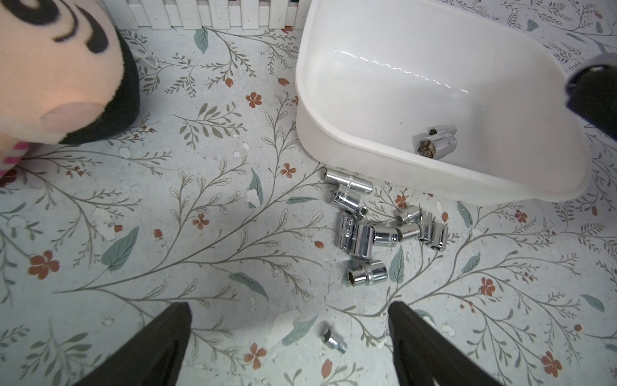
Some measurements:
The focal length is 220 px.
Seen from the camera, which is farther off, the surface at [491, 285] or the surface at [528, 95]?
My answer is the surface at [528, 95].

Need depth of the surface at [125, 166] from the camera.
18.2 centimeters, roughly.

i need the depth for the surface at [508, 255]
Roughly 20.5 centimeters from the viewpoint.

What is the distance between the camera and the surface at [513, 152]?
23.5 centimeters, roughly.

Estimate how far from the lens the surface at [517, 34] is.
Estimated at 20.5 centimeters.

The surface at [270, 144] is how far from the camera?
Roughly 20.7 centimeters from the viewpoint.

